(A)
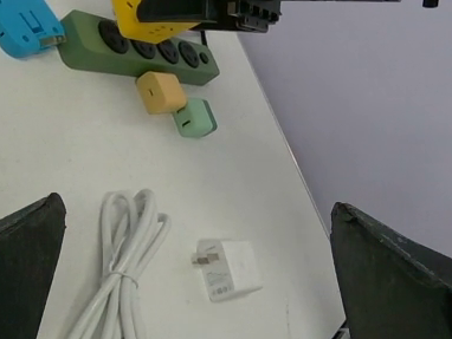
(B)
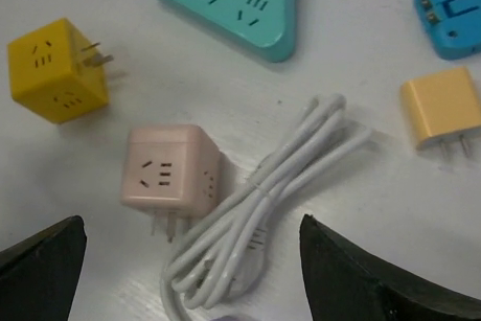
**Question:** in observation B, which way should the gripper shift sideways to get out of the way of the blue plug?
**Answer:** Left

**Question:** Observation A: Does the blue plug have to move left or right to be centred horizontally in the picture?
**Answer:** Right

